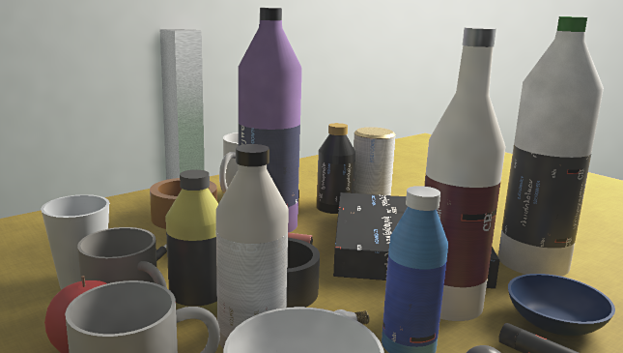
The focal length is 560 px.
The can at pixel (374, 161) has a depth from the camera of 89 centimetres.
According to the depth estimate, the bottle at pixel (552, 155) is 67 centimetres from the camera.
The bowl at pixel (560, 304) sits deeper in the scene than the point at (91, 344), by 23 centimetres.
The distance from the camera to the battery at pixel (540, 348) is 54 centimetres.
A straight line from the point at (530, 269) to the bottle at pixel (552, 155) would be 15 centimetres long.
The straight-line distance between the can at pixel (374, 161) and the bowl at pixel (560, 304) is 35 centimetres.
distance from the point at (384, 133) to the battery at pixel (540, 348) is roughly 43 centimetres
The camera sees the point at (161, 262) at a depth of 71 centimetres.
